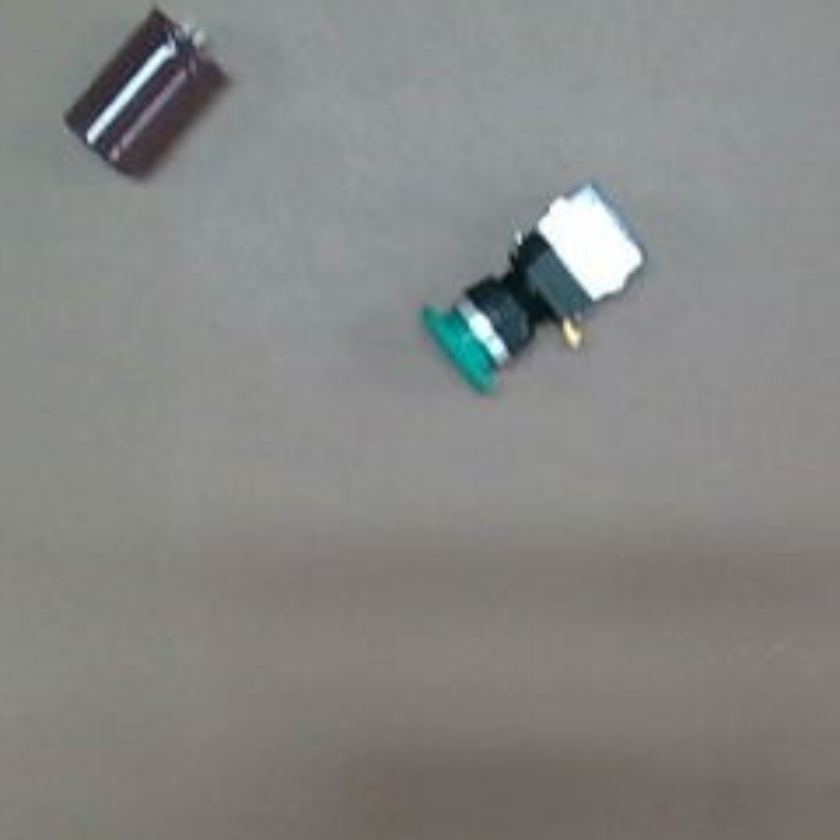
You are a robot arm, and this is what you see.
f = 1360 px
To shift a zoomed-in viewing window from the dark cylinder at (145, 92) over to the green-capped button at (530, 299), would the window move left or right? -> Right
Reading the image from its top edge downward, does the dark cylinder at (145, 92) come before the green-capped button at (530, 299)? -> Yes
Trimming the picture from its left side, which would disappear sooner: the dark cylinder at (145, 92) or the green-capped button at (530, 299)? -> The dark cylinder
